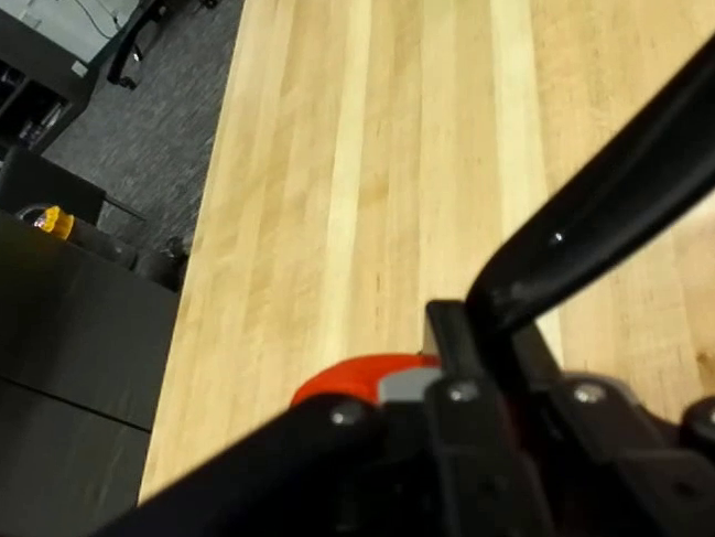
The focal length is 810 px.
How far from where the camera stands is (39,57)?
498.3cm

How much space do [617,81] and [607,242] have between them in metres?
0.283

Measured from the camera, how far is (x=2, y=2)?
494.4cm

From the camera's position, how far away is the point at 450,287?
401mm

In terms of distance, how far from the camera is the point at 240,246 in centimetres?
59.6

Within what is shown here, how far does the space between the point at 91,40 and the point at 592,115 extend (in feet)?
17.593

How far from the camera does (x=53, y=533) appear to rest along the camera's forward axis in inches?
92.67

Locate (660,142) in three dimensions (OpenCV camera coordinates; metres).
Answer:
(0.039, -0.016, 0.106)

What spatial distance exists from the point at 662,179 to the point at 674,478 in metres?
0.038

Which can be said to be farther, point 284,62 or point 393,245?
point 284,62

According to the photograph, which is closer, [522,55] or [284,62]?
[522,55]

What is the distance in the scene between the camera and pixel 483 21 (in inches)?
18.95

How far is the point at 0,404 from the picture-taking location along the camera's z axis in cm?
236.5

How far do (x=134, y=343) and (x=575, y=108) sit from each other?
2.570 metres

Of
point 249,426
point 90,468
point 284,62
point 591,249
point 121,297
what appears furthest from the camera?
point 121,297

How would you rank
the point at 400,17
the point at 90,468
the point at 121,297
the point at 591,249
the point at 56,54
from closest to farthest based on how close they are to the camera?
1. the point at 591,249
2. the point at 400,17
3. the point at 90,468
4. the point at 121,297
5. the point at 56,54

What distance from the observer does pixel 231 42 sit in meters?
3.885

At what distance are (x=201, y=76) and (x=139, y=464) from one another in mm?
2101

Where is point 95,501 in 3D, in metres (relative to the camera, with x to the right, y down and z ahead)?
(-0.812, 0.720, 2.480)

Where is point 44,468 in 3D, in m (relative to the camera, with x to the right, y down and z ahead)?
(-0.938, 0.598, 2.399)

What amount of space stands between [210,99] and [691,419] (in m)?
3.774

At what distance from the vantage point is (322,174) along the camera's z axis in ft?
1.799
